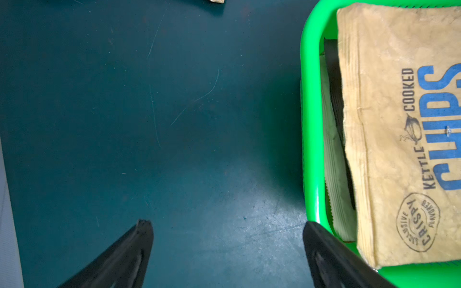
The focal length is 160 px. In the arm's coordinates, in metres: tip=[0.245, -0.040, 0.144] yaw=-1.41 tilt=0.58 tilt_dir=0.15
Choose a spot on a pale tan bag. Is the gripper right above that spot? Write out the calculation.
Pale tan bag: pixel (399, 46)
Going straight down, the gripper lands at: (228, 188)
Error right in the image: about 0.153 m
Error up in the image: about 0.132 m
Image right, in the arm's axes = (cos(yaw), sin(yaw)) = (cos(-1.41), sin(-1.41)) = (0.160, -0.987)
Image up, in the arm's axes = (-sin(yaw), cos(yaw)) = (0.987, 0.160)
Move = error right * image right + error up * image up = 0.153 * (0.160, -0.987) + 0.132 * (0.987, 0.160) = (0.155, -0.130) m
Target = tip + move = (0.245, -0.040) + (0.155, -0.130) = (0.400, -0.170) m
Length of the move = sqrt(0.155^2 + (-0.130)^2) = 0.202 m
Lined up (within 0.02 m)? 0.202 >= 0.02, so no
